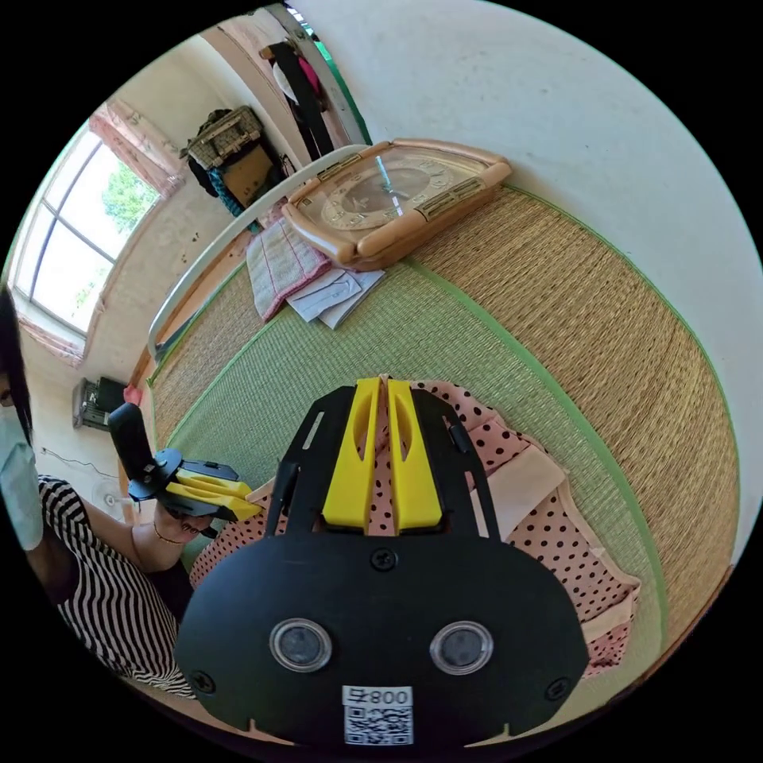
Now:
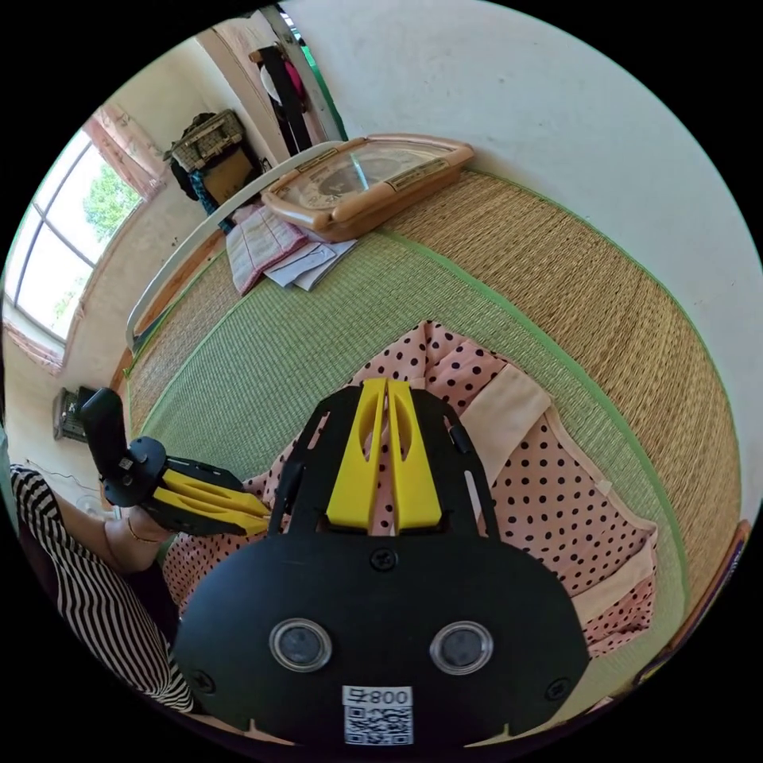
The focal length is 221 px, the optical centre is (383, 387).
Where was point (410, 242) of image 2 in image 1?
[441, 279]
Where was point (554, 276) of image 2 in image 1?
[590, 331]
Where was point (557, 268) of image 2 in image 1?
[594, 321]
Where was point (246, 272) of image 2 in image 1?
[268, 297]
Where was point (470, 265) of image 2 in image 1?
[504, 314]
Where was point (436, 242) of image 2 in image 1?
[469, 282]
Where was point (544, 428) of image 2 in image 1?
[553, 500]
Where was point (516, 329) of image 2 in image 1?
[544, 396]
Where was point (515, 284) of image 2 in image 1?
[549, 342]
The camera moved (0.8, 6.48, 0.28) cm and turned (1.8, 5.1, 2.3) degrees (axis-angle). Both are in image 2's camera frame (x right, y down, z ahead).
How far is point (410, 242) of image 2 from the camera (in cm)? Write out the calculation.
In image 1: (441, 279)
Lens distortion: too large to triangulate
Depth ~ 25.1 cm
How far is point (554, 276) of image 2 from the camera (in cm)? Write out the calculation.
In image 1: (590, 331)
Lens distortion: too large to triangulate
Depth ~ 19.2 cm
